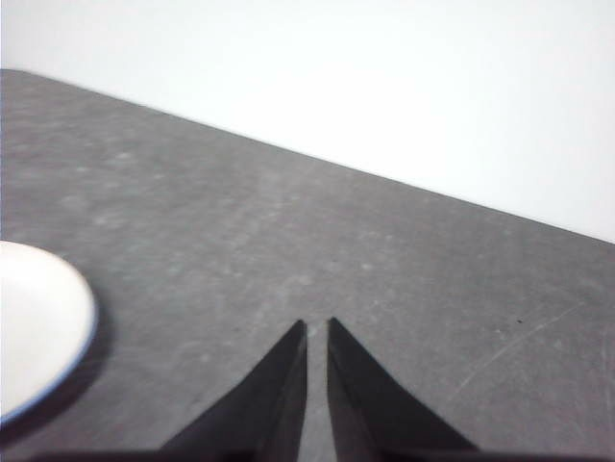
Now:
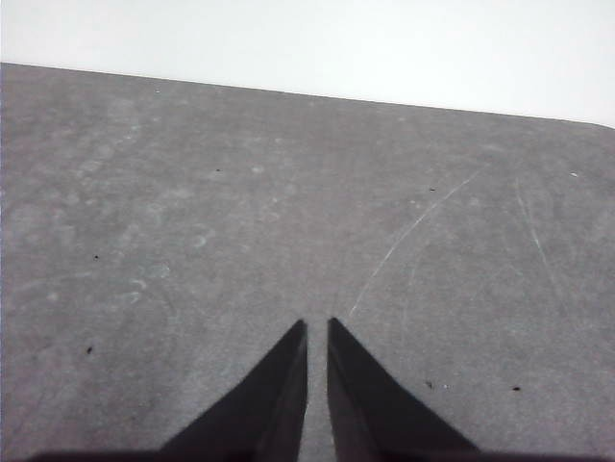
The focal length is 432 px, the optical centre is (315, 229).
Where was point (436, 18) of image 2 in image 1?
[562, 148]
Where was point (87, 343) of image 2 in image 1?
hidden
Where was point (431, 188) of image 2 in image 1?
[519, 319]
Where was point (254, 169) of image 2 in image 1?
[364, 266]
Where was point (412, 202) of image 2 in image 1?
[498, 332]
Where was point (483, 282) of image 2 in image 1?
[543, 434]
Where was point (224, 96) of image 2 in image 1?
[351, 180]
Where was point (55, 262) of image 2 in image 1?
[210, 326]
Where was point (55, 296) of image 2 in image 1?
[208, 357]
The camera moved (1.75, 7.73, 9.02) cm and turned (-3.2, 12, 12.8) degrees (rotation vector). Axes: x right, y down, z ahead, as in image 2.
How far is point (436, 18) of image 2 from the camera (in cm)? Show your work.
In image 1: (562, 148)
Lens distortion: small
Without the rotation = (562, 148) rotated by (3.2, -12, -12.8) degrees = (433, 91)
Parallax in y = 91 − 18 = 73 px
Pixels from centre = 91 − 229 = -138 px
Depth = (focal length × move down − pixels from centre × move ahead) ÷ parallax = (432 × 7.73 − (-138) × 9.02) ÷ 73 = (3339.36 − (-1244.76)) ÷ 73 = 4584.12 ÷ 73 = 62.8 cm
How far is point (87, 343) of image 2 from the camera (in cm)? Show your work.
In image 1: hidden, so can't triangulate
Depth ≈ 25.1 cm
